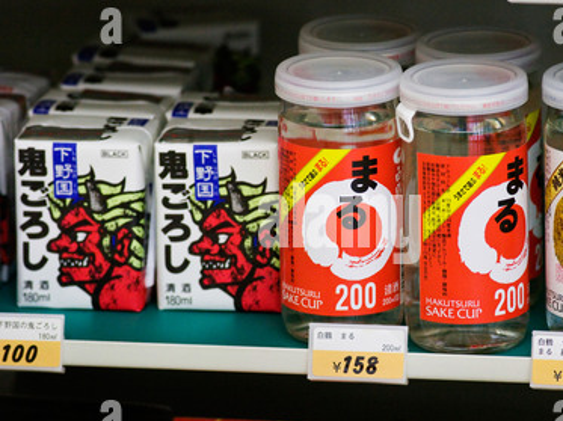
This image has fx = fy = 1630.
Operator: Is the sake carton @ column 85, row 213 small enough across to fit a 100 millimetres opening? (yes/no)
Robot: yes
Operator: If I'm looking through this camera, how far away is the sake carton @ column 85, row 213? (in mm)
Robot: 817
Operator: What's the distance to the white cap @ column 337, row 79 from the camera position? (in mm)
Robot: 765
